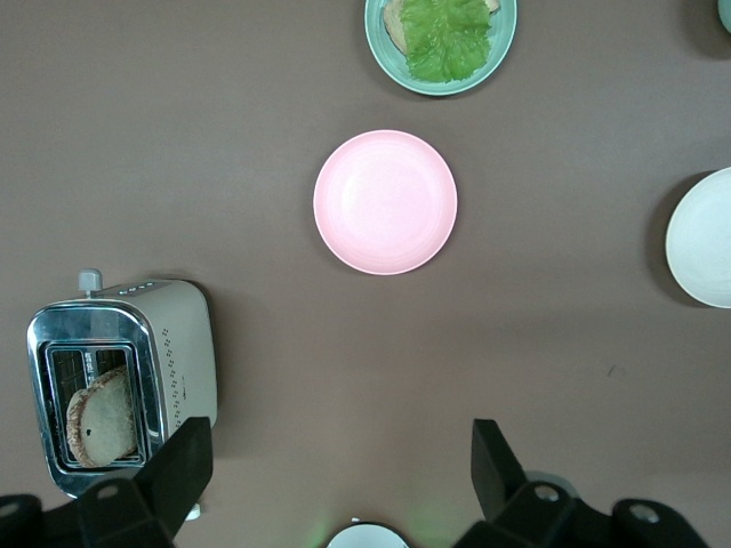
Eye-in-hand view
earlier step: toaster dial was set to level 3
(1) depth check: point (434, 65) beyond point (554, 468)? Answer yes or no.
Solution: no
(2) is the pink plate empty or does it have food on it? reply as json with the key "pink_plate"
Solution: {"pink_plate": "empty"}
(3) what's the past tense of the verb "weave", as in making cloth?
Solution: wove
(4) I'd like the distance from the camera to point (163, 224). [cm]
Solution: 65.5 cm
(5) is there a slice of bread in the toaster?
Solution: yes, there is
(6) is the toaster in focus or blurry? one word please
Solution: focused
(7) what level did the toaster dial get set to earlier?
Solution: level 3
